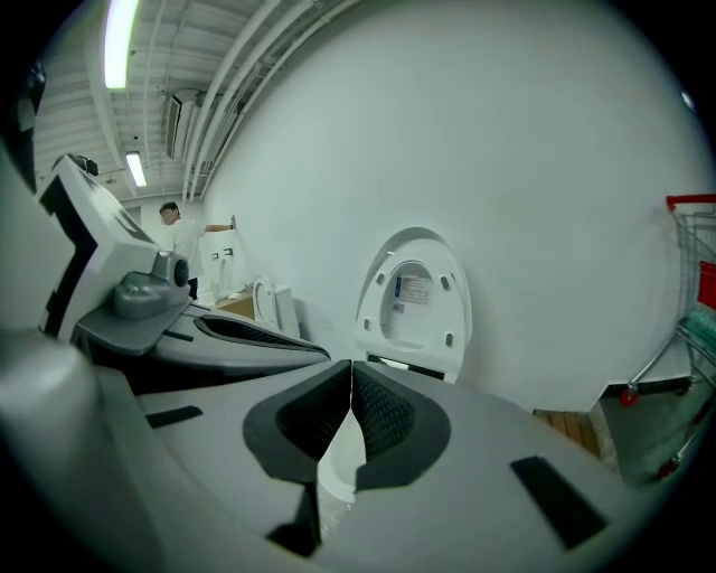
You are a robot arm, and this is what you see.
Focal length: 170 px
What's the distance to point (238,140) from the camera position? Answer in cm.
It's about 156.0 centimeters away.

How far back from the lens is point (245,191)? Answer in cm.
I'd estimate 159.3 centimeters.

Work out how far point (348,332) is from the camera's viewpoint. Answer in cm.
The depth is 104.5 centimeters.

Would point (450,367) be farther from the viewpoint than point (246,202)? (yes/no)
No.

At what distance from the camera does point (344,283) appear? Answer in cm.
Somewhere near 97.7 centimeters.

